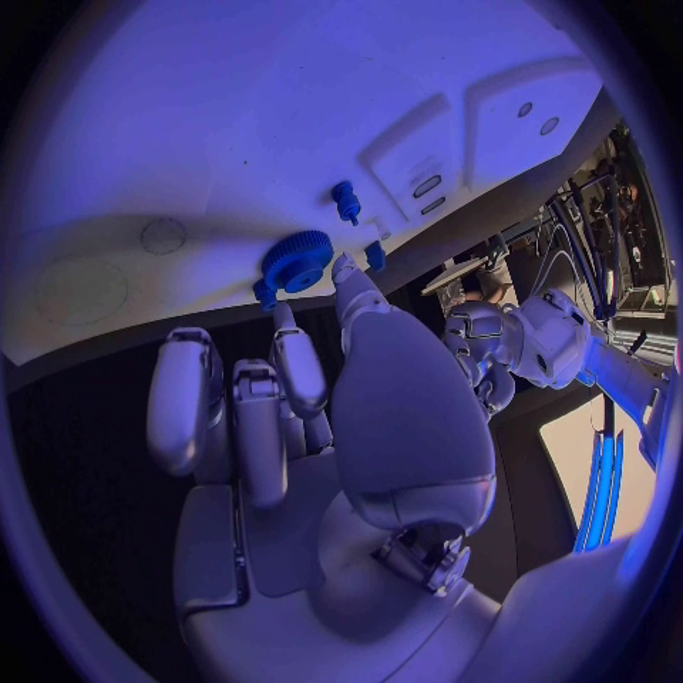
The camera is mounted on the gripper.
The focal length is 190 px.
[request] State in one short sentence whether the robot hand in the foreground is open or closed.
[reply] The hand is partly open, with its thumb and index finger apart.
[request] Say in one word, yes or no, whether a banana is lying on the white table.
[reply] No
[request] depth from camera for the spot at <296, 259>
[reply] Roughly 13.4 cm from the viewpoint.
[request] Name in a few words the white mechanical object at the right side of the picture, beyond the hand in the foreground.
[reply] Another robot hand and arm
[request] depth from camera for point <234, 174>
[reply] The camera is 6.1 cm from point <234, 174>.
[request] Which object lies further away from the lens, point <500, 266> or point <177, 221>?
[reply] Point <500, 266>, by depth.
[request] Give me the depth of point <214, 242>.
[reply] 9.1 cm from the camera.
